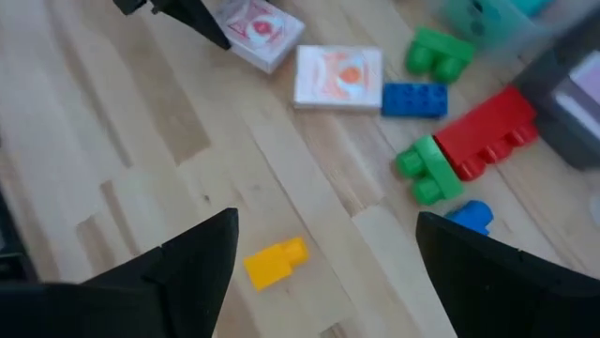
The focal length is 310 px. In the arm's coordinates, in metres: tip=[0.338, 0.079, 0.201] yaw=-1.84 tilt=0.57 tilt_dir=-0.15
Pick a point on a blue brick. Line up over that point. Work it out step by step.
Blue brick: pixel (413, 99)
Going straight down, the gripper lands at: (326, 230)
Offset right in the picture ≈ 0.092 m
Offset up in the picture ≈ 0.133 m
Picture right, in the arm's axes = (cos(yaw), sin(yaw)) = (cos(-1.84), sin(-1.84)) = (-0.266, -0.964)
Picture up, in the arm's axes = (-sin(yaw), cos(yaw)) = (0.964, -0.266)
Move = offset right × picture right + offset up × picture up = 0.092 × (-0.266, -0.964) + 0.133 × (0.964, -0.266) = (0.104, -0.124) m
Target = tip + move = (0.338, 0.079) + (0.104, -0.124) = (0.442, -0.045) m
Distance to move = √(0.104² + (-0.124)²) = 0.162 m
Lined up to begin with (within 0.02 m)? 0.162 ≥ 0.02, so no
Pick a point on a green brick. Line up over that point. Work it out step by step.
Green brick: pixel (428, 169)
Going straight down, the gripper lands at: (326, 230)
Offset right in the picture ≈ 0.098 m
Offset up in the picture ≈ 0.057 m
Picture right, in the arm's axes = (cos(yaw), sin(yaw)) = (cos(-1.84), sin(-1.84)) = (-0.266, -0.964)
Picture up, in the arm's axes = (-sin(yaw), cos(yaw)) = (0.964, -0.266)
Move = offset right × picture right + offset up × picture up = 0.098 × (-0.266, -0.964) + 0.057 × (0.964, -0.266) = (0.029, -0.110) m
Target = tip + move = (0.338, 0.079) + (0.029, -0.110) = (0.367, -0.031) m
Distance to move = √(0.029² + (-0.110)²) = 0.114 m
Lined up to begin with (within 0.02 m)? 0.114 ≥ 0.02, so no
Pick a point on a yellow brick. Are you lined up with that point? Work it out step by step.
Yellow brick: pixel (277, 261)
Going straight down, the gripper lands at: (326, 230)
Offset right in the picture ≈ -0.047 m
Offset up in the picture ≈ -0.030 m
Picture right, in the arm's axes = (cos(yaw), sin(yaw)) = (cos(-1.84), sin(-1.84)) = (-0.266, -0.964)
Picture up, in the arm's axes = (-sin(yaw), cos(yaw)) = (0.964, -0.266)
Move = offset right × picture right + offset up × picture up = -0.047 × (-0.266, -0.964) + (-0.030) × (0.964, -0.266) = (-0.016, 0.053) m
Target = tip + move = (0.338, 0.079) + (-0.016, 0.053) = (0.322, 0.132) m
Distance to move = √((-0.016)² + 0.053²) = 0.055 m
Lined up (within 0.02 m)? 0.055 ≥ 0.02, so no
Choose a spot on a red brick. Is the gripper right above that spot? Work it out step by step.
Red brick: pixel (483, 136)
Going straight down, the gripper lands at: (326, 230)
Offset right in the picture ≈ 0.152 m
Offset up in the picture ≈ 0.089 m
Picture right, in the arm's axes = (cos(yaw), sin(yaw)) = (cos(-1.84), sin(-1.84)) = (-0.266, -0.964)
Picture up, in the arm's axes = (-sin(yaw), cos(yaw)) = (0.964, -0.266)
Move = offset right × picture right + offset up × picture up = 0.152 × (-0.266, -0.964) + 0.089 × (0.964, -0.266) = (0.045, -0.170) m
Target = tip + move = (0.338, 0.079) + (0.045, -0.170) = (0.383, -0.091) m
Distance to move = √(0.045² + (-0.170)²) = 0.176 m
Lined up (within 0.02 m)? 0.176 ≥ 0.02, so no
